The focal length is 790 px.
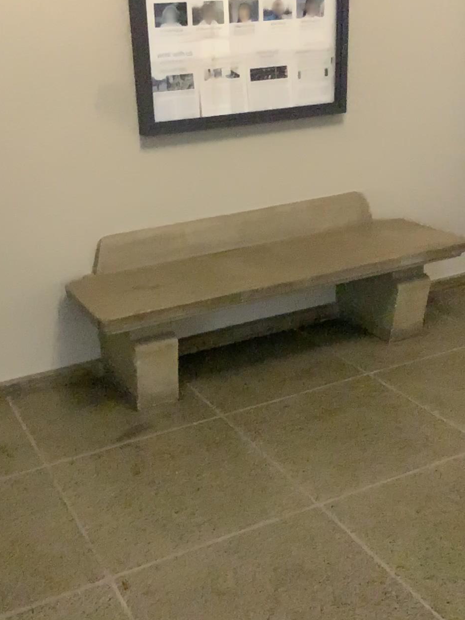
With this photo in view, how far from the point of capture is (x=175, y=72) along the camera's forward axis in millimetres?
3215

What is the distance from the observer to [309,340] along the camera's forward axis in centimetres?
365

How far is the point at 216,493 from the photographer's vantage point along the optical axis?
255 cm

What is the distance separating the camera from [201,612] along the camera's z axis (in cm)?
203

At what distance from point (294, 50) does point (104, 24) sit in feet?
2.77

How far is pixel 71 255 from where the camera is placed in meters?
3.26

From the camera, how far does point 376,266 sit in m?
3.32

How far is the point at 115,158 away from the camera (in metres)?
3.22

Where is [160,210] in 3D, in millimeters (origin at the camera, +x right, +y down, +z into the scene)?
(-306, -420, 3377)

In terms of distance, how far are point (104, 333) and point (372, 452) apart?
109 centimetres

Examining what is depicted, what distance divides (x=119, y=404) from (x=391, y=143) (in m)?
1.79

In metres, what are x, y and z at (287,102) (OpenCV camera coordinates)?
(0.24, -0.90, 3.48)

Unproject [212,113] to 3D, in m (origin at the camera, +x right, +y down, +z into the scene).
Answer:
(-0.08, -0.82, 3.35)

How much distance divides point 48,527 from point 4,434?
0.66 m

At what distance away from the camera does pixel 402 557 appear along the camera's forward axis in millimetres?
2218

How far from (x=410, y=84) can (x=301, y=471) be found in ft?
6.63

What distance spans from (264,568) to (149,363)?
1111mm

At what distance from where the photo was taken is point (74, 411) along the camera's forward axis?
3132 mm
